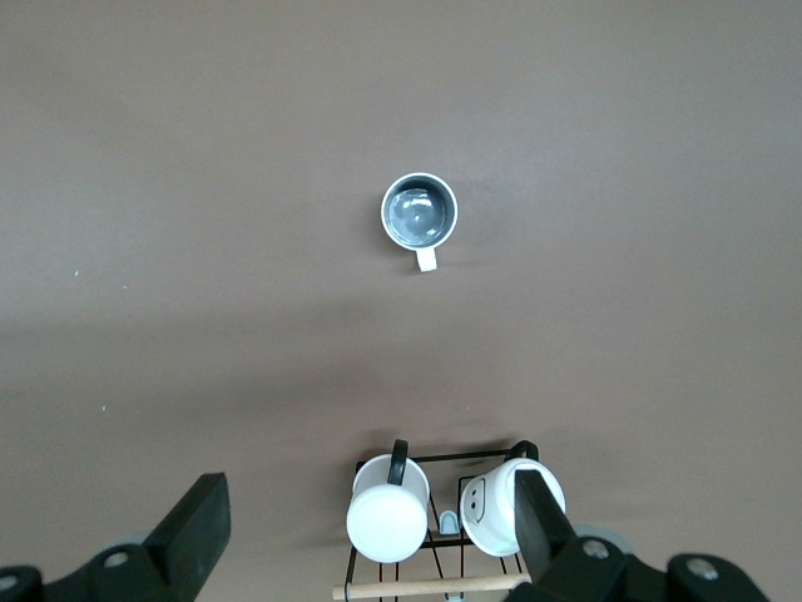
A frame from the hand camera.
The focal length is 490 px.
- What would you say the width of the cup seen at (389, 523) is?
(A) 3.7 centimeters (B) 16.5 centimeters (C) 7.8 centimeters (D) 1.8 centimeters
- C
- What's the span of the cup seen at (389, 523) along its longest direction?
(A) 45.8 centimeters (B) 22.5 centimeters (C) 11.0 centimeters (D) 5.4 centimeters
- C
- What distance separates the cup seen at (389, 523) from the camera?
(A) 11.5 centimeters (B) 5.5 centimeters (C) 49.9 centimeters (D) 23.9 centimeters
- C
